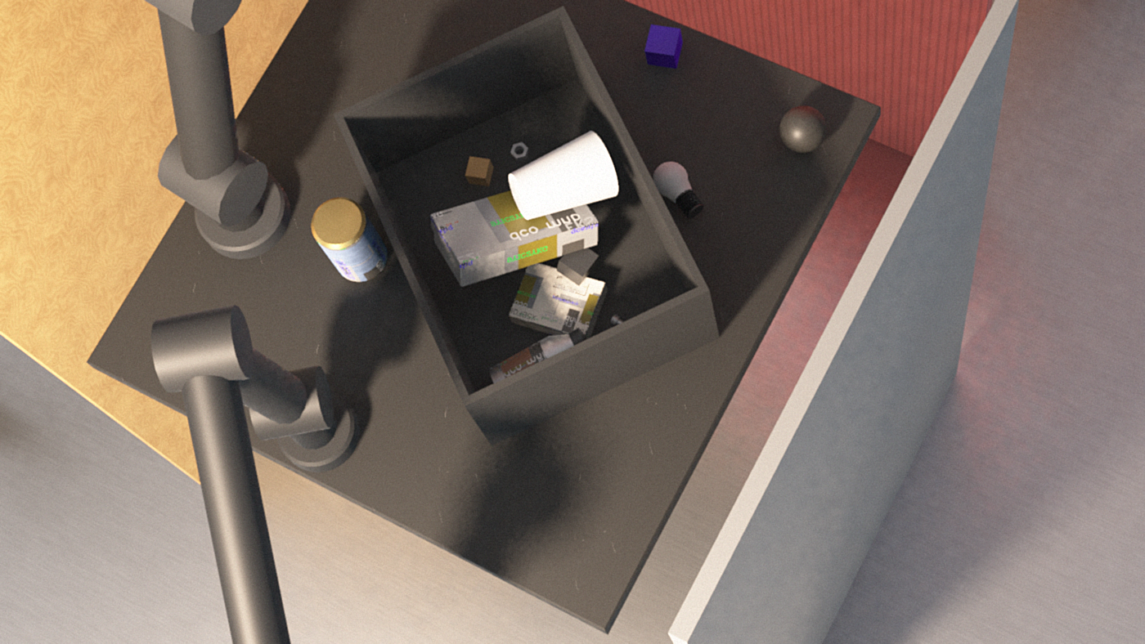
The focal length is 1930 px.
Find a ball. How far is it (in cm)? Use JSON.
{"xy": [803, 128], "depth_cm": 231.2}
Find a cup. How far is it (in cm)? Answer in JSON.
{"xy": [565, 178], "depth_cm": 222.7}
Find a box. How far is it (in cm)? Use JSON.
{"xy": [557, 301], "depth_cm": 231.0}
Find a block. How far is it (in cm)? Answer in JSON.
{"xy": [479, 171], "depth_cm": 238.2}
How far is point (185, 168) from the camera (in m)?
2.270
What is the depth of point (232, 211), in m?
2.295
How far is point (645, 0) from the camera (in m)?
3.302
